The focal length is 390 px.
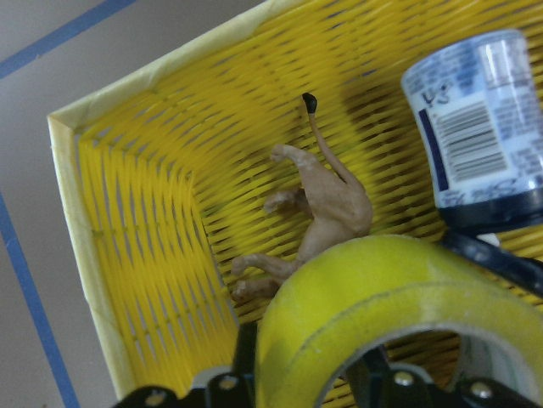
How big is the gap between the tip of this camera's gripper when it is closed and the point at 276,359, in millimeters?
31

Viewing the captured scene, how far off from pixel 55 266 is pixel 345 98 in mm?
199

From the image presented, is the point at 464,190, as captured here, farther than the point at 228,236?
No

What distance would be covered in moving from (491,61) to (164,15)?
176mm

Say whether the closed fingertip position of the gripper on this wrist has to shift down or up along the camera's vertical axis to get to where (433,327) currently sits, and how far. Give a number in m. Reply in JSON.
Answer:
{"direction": "up", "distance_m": 0.018}

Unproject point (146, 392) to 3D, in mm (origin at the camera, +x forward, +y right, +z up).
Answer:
(107, -34, -51)

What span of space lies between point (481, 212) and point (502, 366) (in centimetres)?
5.8

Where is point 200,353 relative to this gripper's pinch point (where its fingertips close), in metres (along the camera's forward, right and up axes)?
(0.030, -0.047, -0.014)

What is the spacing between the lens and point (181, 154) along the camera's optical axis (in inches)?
8.22

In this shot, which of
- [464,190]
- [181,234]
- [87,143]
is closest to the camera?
[464,190]

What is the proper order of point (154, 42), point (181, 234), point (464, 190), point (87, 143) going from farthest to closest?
point (154, 42) → point (181, 234) → point (87, 143) → point (464, 190)

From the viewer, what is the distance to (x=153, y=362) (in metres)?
0.171

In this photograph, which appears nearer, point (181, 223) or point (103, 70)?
point (181, 223)

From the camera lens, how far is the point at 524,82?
14.6cm

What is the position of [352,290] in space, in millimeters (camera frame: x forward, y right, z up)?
(131, 26, -29)

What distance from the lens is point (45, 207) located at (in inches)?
9.63

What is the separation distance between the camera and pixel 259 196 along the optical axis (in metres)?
0.212

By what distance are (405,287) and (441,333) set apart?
0.088 metres

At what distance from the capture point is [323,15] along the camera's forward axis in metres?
0.155

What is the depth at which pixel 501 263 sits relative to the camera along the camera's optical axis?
0.140 m

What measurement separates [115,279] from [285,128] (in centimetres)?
11.0

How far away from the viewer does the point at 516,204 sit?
14.2 centimetres

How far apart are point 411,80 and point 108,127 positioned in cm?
13.4

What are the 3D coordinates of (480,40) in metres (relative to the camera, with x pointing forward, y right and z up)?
(0.144, 0.076, 0.060)

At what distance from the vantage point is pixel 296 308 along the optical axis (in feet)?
0.454

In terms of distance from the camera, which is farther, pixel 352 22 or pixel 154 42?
pixel 154 42

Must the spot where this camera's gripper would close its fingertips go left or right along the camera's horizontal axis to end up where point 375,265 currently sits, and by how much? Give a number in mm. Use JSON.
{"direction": "right", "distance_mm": 23}
